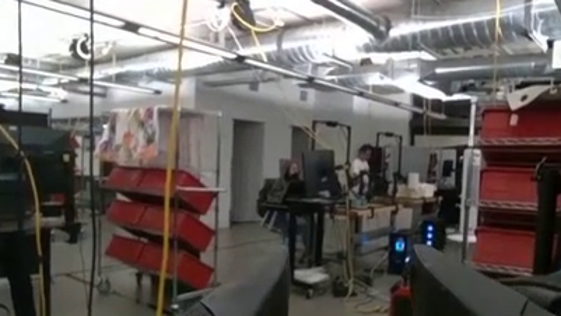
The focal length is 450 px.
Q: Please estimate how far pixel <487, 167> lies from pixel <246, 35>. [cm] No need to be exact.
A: 370 centimetres
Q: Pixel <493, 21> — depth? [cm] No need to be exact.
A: 415 centimetres
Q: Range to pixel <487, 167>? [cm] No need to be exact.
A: 240 centimetres
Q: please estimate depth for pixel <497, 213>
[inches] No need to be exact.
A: 91 inches
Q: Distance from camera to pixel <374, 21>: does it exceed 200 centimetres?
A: yes
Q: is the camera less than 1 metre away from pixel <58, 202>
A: no
